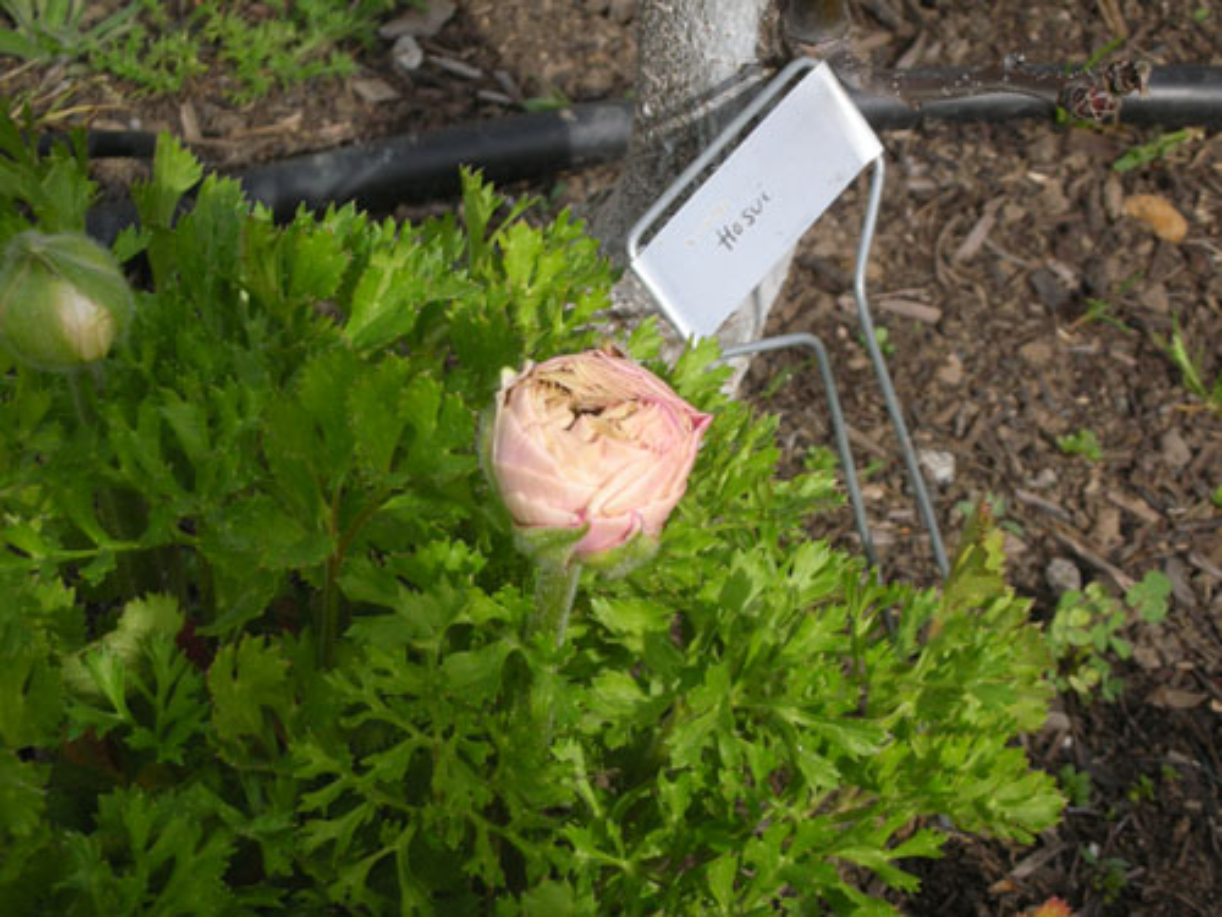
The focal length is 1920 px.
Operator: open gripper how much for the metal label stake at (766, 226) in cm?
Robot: 9.0 cm
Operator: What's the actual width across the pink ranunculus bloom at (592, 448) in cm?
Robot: 5.0 cm
